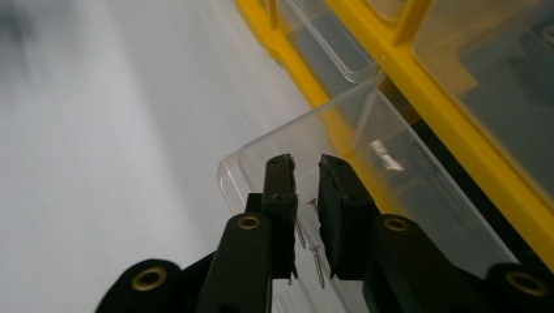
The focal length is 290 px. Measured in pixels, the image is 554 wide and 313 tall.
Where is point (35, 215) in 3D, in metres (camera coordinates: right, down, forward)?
(-0.195, 0.048, 0.228)

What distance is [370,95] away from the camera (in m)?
0.135

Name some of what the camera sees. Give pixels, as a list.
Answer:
- clear drawer (392, 196)

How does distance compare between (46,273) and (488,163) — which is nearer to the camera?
(488,163)

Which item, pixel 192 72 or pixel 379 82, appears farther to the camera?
pixel 192 72

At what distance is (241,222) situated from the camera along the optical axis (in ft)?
0.228

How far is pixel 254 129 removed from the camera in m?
0.237

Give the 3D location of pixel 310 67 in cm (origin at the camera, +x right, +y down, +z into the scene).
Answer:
(2.6, -6.9, 21.9)

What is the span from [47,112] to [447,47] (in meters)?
0.320

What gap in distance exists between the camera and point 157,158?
0.236m

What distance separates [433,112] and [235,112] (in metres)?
0.168

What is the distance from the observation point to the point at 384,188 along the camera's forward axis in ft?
0.601

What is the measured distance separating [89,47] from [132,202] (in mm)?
179

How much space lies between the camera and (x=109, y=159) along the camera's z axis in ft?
0.787

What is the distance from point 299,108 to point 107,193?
172mm

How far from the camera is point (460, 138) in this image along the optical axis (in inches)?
3.94

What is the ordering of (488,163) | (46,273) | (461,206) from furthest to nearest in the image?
(46,273) → (461,206) → (488,163)

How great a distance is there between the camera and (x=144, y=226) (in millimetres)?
216
